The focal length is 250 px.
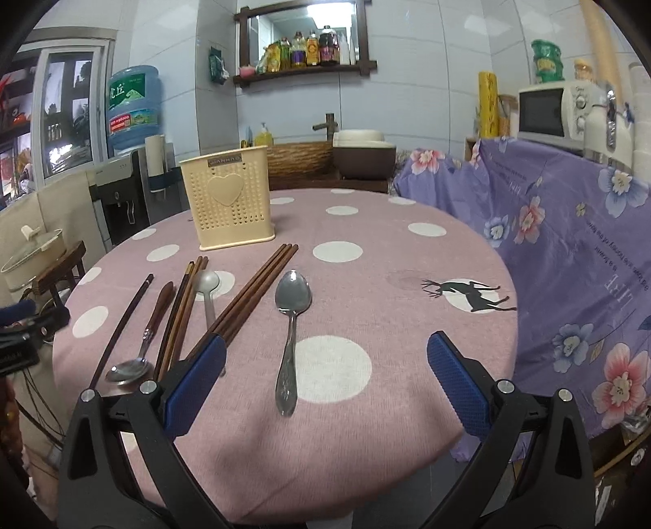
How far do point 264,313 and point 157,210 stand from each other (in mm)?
987

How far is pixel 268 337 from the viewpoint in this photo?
8.45 inches

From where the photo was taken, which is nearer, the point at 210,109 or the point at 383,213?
the point at 383,213

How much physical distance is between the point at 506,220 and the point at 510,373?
0.822 meters

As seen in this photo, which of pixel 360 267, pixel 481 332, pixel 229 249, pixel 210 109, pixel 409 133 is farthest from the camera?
pixel 409 133

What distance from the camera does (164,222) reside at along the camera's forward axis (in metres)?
0.571

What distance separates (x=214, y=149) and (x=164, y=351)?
1146 millimetres

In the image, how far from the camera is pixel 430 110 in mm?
1071

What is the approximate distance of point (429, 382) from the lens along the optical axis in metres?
0.160

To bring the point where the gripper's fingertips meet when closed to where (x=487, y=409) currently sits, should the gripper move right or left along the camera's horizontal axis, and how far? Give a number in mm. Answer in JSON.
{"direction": "right", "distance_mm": 49}

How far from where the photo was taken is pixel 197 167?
0.324 metres

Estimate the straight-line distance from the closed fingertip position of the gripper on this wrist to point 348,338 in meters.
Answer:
0.088

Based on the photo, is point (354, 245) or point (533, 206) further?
point (533, 206)

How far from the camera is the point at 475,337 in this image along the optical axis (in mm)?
192

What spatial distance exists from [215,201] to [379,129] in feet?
3.652

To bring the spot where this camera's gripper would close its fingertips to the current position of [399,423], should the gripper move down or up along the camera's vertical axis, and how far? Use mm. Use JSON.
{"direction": "down", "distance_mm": 69}

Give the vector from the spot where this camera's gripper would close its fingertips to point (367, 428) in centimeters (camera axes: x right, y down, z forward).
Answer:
(2.5, 7.0, 0.5)

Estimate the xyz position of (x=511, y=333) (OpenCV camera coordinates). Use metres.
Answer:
(0.180, 0.069, 0.186)

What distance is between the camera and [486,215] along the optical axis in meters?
0.830

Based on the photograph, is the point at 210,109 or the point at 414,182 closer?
the point at 414,182

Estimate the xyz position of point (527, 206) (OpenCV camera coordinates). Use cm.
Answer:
(64.5, -17.8, 59.2)

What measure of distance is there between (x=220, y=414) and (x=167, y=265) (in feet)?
0.976

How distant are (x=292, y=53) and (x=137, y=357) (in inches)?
55.09

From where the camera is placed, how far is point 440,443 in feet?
0.377

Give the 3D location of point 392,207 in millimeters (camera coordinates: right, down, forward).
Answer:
(152, -126, 550)

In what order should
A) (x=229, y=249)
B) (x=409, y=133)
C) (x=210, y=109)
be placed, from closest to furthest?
(x=229, y=249), (x=210, y=109), (x=409, y=133)

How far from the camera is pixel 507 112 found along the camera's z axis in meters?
0.784
